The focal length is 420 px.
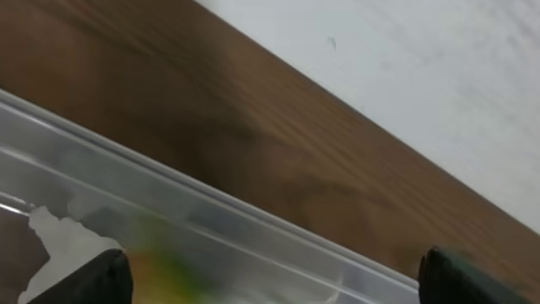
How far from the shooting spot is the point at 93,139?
139 millimetres

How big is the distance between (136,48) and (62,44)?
4.3 cm

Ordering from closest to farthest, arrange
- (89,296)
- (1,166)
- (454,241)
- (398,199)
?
(89,296)
(1,166)
(398,199)
(454,241)

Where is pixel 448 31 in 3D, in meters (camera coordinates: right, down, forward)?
(0.118, -0.079, 0.269)

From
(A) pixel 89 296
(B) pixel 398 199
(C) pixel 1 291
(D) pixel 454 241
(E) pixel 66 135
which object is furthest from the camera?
(D) pixel 454 241

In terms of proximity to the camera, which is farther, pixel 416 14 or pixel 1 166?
pixel 416 14

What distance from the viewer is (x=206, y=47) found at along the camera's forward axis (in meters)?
0.29

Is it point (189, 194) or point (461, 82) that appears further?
point (461, 82)

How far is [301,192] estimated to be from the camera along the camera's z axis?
300mm

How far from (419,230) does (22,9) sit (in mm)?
326

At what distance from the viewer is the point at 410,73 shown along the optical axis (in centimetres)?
30.8

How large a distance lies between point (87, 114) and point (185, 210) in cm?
10.8

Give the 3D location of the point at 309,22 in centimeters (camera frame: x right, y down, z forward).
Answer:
(2.8, -9.2, 29.1)

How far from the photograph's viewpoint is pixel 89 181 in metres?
0.15

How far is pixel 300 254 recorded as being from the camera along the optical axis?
17.9 centimetres

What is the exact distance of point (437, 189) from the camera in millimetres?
388

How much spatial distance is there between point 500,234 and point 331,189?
0.724 ft

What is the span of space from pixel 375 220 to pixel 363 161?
0.159 feet

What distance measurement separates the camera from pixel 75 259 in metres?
0.17

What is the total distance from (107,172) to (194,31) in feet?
0.56

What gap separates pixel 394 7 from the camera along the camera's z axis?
264 millimetres

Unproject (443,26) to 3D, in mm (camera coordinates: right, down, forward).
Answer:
(114, -82, 266)

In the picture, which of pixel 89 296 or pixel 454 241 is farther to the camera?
pixel 454 241
